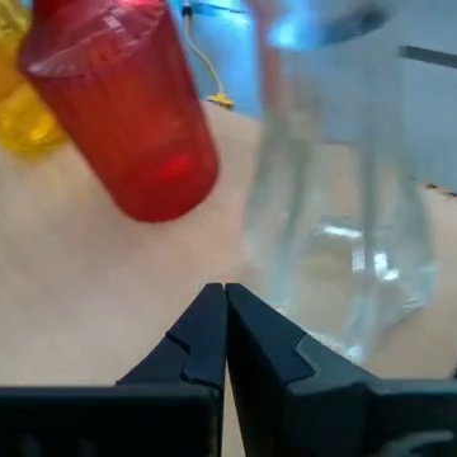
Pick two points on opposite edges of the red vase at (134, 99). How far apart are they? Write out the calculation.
Real size ≈ 5.3 cm
Edges: (61, 124), (191, 80)
Size in the image = √((191 - 61)² + (124 - 80)²) = 137 px
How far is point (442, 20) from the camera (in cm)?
167.0
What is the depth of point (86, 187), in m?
0.228
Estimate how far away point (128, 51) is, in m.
0.135
